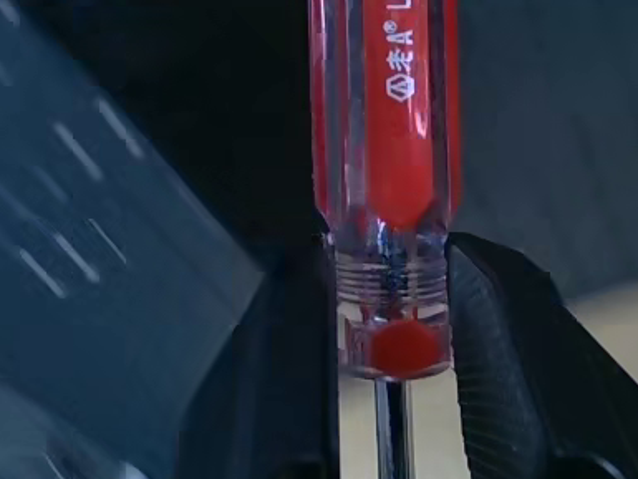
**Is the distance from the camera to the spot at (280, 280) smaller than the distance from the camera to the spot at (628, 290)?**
yes

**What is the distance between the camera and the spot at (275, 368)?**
0.068 metres

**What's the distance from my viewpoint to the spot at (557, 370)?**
0.068 metres

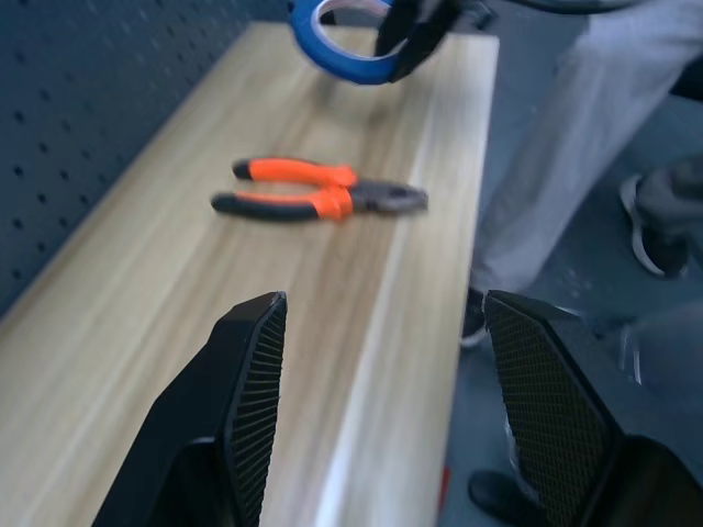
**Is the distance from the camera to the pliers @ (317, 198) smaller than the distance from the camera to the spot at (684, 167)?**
yes

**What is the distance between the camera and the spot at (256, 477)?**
0.072 metres

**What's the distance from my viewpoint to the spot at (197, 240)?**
0.307 metres

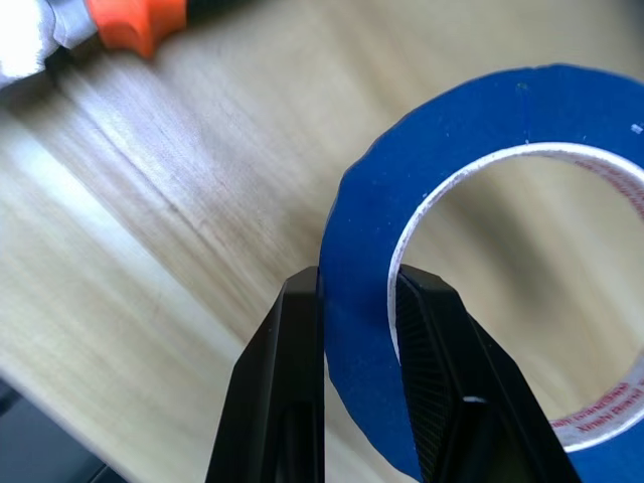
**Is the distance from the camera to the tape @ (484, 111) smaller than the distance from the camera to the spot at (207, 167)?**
yes

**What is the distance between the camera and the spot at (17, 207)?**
0.124 metres

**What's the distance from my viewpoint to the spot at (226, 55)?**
0.140 metres

